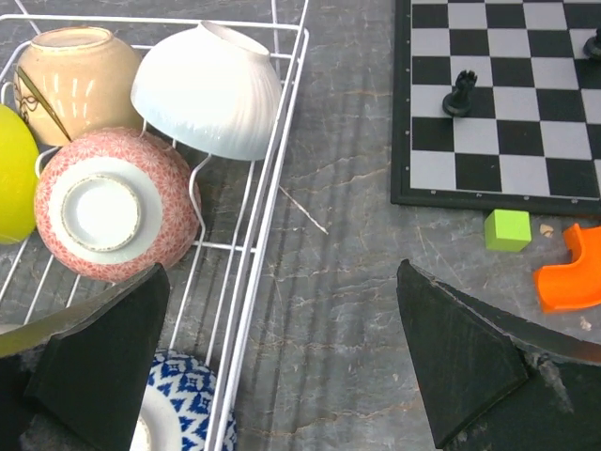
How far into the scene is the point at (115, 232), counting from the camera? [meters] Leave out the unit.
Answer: 0.251
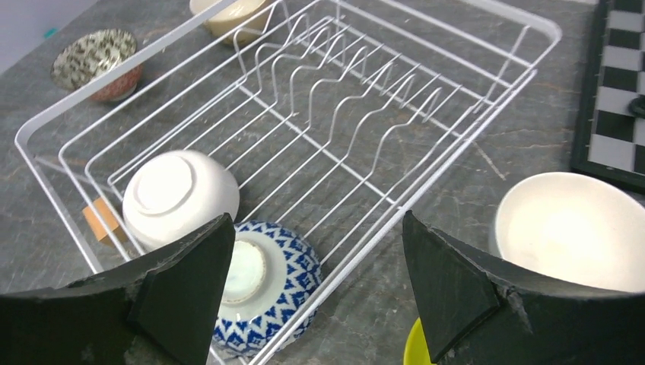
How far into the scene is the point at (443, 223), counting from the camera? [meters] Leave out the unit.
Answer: 0.328
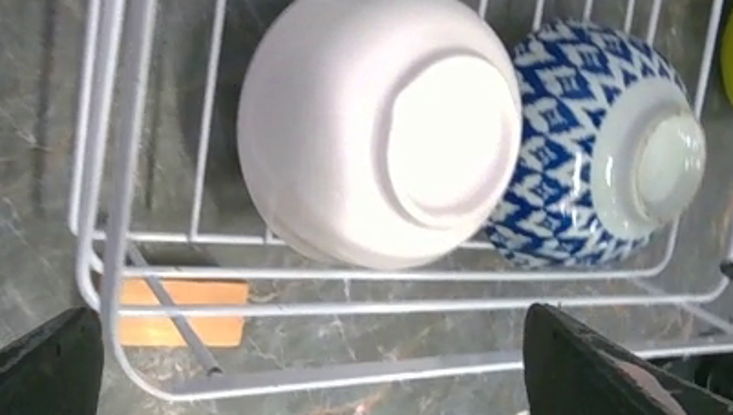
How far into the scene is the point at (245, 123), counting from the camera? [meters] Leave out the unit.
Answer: 0.267
